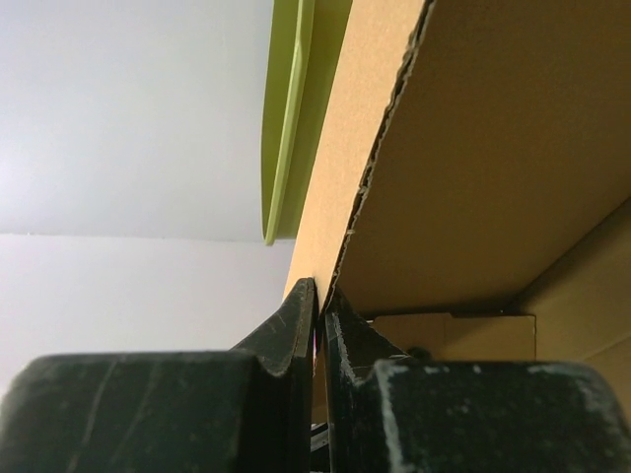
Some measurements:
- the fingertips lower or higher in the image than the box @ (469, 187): lower
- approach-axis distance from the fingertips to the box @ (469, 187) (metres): 0.047
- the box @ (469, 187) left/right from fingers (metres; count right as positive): 0.066
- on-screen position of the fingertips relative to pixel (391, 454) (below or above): above
